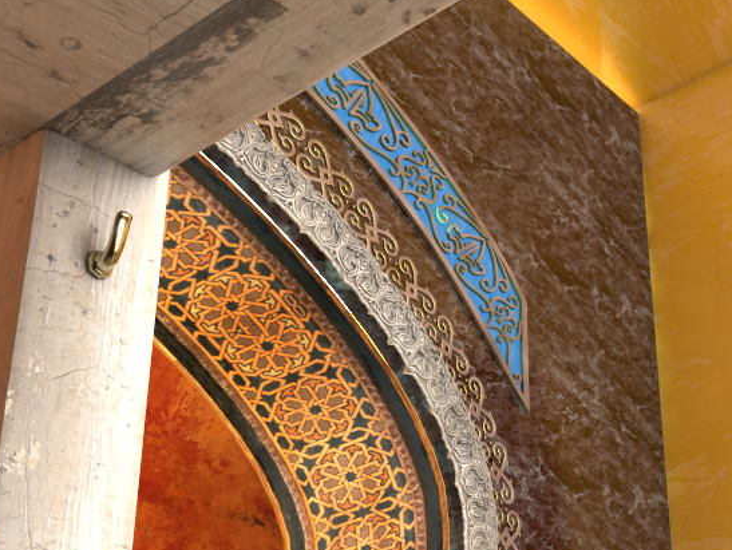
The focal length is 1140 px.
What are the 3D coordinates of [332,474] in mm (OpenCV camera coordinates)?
(-171, 1023, 6096)

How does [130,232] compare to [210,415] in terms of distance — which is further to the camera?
[210,415]

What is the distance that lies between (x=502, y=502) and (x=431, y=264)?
1303mm

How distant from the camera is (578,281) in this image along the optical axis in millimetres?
7168

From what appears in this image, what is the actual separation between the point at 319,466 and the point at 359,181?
1462 millimetres

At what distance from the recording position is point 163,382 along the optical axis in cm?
854

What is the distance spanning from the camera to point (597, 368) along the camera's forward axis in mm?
6986

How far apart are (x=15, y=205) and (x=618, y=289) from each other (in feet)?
19.3

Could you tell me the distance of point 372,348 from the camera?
567 cm

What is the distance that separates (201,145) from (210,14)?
318 mm

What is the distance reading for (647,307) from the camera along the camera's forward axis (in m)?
7.70

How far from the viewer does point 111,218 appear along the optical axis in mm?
2070

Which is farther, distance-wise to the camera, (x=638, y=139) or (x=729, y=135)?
(x=638, y=139)

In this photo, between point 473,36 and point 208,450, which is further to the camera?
point 208,450

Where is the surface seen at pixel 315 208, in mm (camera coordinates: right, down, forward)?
(-222, -294, 5562)

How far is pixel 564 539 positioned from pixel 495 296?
4.64 ft

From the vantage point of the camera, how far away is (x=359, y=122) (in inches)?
242

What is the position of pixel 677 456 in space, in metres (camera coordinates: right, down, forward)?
(1.95, 1.15, 7.13)

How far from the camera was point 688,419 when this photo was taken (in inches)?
283

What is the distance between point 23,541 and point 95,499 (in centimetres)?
13

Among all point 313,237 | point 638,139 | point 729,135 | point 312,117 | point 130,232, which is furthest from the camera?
point 638,139

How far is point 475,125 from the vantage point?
6.93 metres

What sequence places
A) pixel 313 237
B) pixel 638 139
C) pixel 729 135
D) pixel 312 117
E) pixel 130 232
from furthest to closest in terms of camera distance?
1. pixel 638 139
2. pixel 729 135
3. pixel 312 117
4. pixel 313 237
5. pixel 130 232
